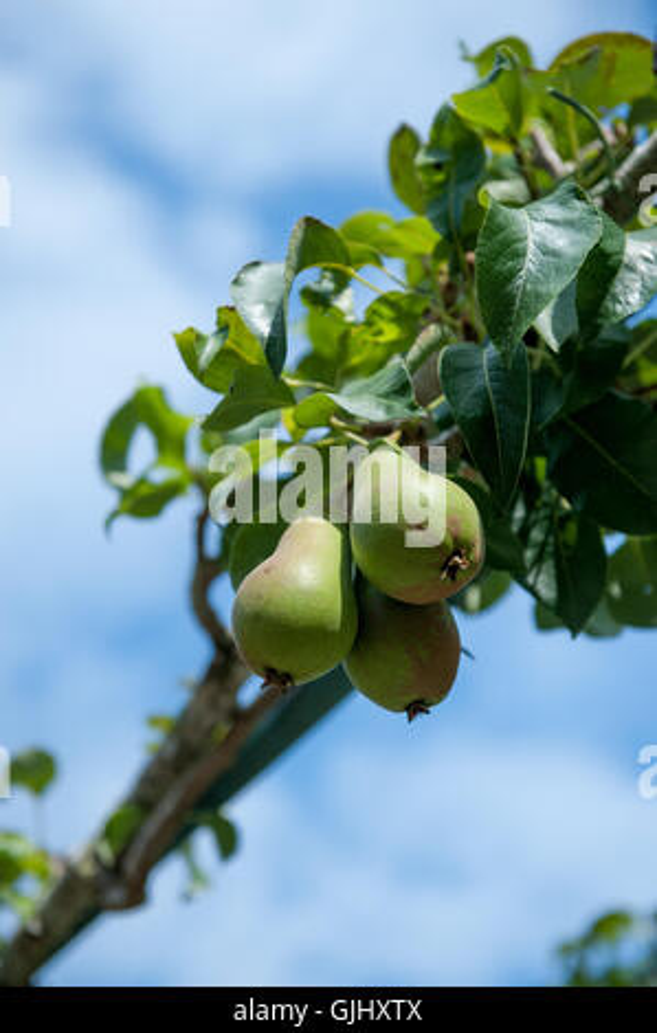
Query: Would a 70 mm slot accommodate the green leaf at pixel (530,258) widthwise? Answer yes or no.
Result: Yes.
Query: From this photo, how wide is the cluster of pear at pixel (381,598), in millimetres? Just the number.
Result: 119
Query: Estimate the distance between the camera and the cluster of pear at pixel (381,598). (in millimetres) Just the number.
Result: 815
